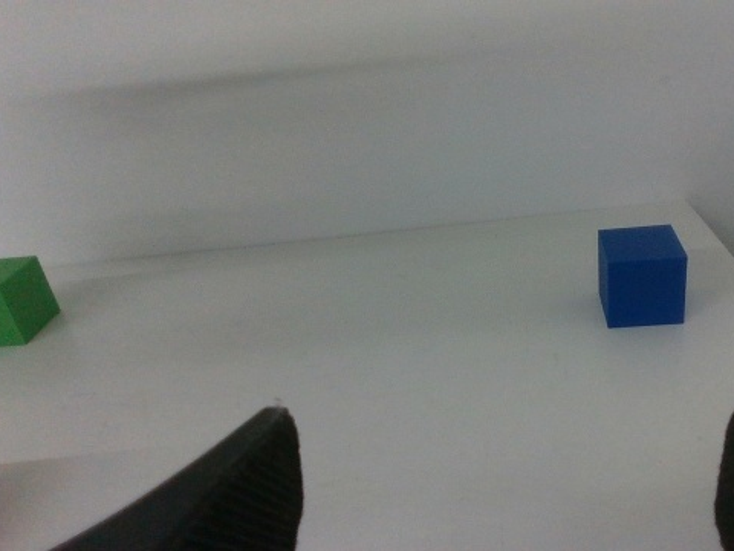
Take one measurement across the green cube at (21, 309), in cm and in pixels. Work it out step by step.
True span ≈ 6.8 cm
Opposite edges: (21, 257), (21, 345)
Span in pixels = 345 − 257 = 88 px
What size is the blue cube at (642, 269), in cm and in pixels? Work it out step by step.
True span ≈ 6.8 cm
Opposite edges: (639, 226), (647, 325)
Span in pixels = √((647 − 639)² + (325 − 226)²) = 99 px
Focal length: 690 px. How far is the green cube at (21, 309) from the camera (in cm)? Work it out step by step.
Distance from the camera = focal length × true span ÷ span in pixels = 690 × 6.8 ÷ 88 = 53.3 cm
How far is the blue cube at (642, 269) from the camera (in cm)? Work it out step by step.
Distance from the camera = focal length × true span ÷ span in pixels = 690 × 6.8 ÷ 99 = 47.4 cm
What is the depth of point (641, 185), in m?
0.636
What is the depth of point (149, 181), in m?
0.618
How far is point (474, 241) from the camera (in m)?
0.615
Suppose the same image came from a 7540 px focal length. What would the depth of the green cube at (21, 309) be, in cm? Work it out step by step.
Distance from the camera = focal length × true span ÷ span in pixels = 7540 × 6.8 ÷ 88 = 582.6 cm
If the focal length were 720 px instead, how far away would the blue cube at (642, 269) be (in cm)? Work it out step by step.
Distance from the camera = focal length × true span ÷ span in pixels = 720 × 6.8 ÷ 99 = 49.5 cm
